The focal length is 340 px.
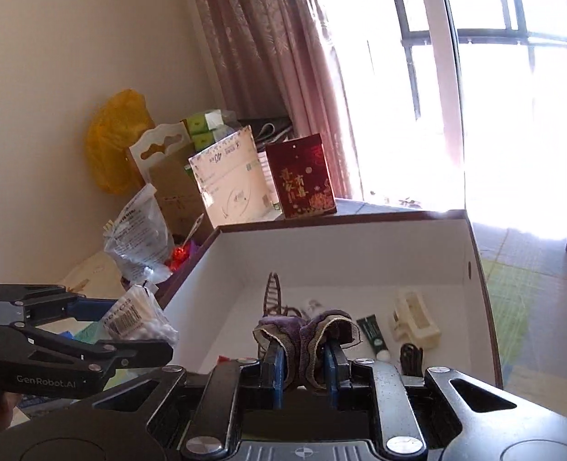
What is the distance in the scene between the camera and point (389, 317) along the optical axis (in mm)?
411

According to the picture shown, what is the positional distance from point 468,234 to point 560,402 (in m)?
0.223

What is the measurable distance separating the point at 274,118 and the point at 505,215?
4.534 ft

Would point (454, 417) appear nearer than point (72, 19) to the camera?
Yes

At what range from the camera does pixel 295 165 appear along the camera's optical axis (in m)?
0.624

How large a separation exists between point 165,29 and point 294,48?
0.856 m

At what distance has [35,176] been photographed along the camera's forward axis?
1296 millimetres

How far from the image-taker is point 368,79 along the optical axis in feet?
5.485

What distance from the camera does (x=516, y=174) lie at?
53.05 inches

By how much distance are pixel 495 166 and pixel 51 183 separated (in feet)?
7.135

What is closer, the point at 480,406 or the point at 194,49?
the point at 480,406

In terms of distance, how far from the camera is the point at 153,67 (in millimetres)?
1696

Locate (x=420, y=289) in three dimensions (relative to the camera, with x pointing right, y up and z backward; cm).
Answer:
(18.7, -7.8, -43.6)

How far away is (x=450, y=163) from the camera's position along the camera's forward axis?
1514 mm

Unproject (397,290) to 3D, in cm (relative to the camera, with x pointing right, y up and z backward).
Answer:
(15.7, -8.1, -45.1)

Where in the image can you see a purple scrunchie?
[305,328]

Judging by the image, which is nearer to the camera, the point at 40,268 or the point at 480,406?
the point at 480,406

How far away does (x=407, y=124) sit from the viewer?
163.5 cm
